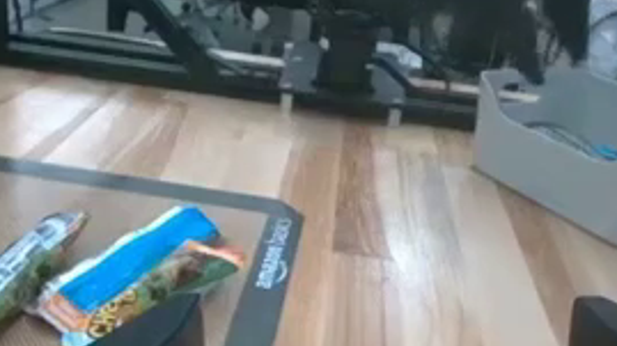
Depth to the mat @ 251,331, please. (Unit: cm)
Looks like 39.4 cm.

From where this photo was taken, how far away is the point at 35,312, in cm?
Depth: 37.5 cm.

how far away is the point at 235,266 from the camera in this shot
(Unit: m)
The camera is 0.420 m from the point at 235,266.

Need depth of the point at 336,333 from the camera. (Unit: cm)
About 40.1 cm from the camera.

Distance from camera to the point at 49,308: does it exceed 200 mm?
Yes

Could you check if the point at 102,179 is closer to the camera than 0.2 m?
No

